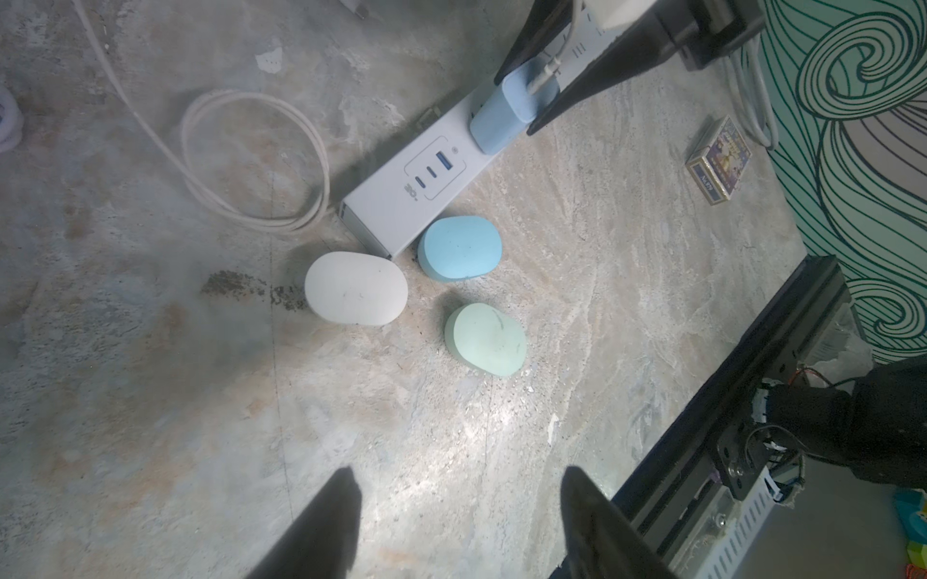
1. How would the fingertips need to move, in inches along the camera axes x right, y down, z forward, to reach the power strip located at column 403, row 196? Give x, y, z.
(-1.3, -4.3, 4.2)
